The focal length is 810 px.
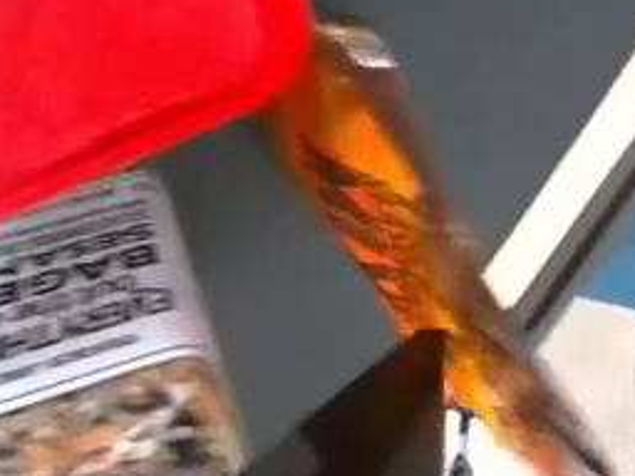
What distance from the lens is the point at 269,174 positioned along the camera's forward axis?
7.68 inches

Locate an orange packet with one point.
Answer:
(405, 246)

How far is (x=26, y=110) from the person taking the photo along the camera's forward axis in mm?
90

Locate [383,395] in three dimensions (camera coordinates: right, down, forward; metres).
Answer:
(0.007, 0.016, 0.081)

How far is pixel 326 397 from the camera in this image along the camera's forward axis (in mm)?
234

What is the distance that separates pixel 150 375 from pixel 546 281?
0.497 feet

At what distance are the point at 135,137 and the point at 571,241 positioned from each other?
6.58 inches

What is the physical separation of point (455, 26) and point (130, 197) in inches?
3.38

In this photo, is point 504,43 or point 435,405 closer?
point 435,405

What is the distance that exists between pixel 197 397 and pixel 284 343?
107 millimetres

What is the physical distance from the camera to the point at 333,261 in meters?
0.213

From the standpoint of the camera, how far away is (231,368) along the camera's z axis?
0.719 feet

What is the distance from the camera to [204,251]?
200 mm

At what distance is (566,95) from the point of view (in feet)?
0.680

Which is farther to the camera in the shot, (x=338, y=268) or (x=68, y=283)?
(x=338, y=268)

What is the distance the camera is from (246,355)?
0.718 ft

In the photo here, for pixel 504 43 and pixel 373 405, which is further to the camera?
pixel 504 43

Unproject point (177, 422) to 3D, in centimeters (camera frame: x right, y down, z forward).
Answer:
(-1.8, 2.4, 11.1)
